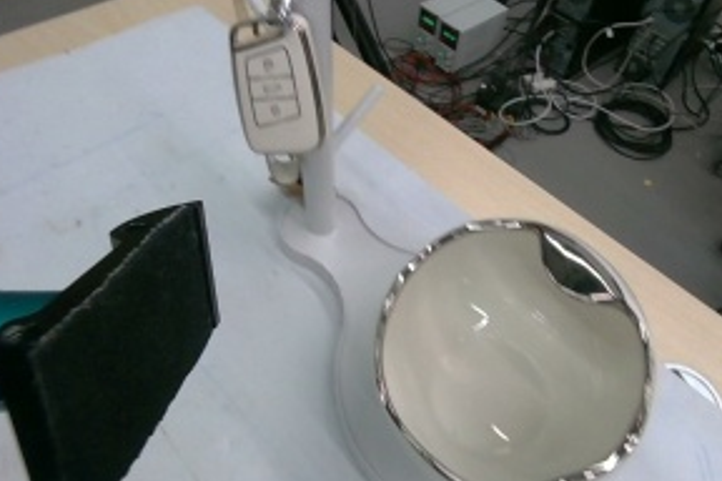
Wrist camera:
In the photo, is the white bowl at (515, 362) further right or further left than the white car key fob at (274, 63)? Right.
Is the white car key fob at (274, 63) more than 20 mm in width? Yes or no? Yes.
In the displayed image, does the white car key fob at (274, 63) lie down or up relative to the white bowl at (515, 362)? Up.
